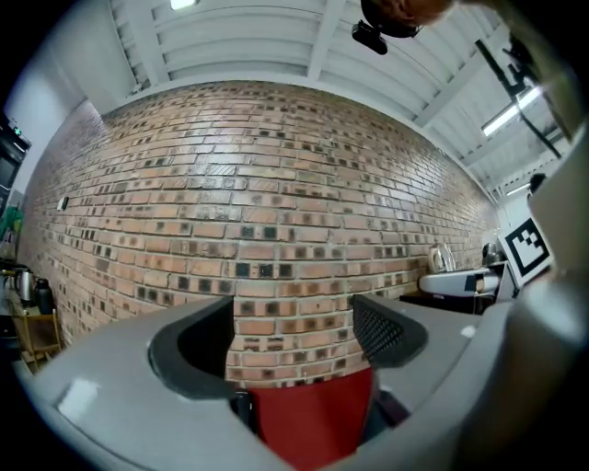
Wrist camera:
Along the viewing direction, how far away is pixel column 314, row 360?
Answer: 323 mm
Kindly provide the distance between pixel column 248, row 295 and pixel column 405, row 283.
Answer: 592 mm
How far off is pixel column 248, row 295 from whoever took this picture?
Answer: 347 mm
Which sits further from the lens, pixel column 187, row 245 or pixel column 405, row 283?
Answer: pixel column 405, row 283
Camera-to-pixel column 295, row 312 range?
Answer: 360 mm
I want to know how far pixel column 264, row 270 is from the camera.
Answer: 378 mm
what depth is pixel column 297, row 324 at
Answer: 350 mm
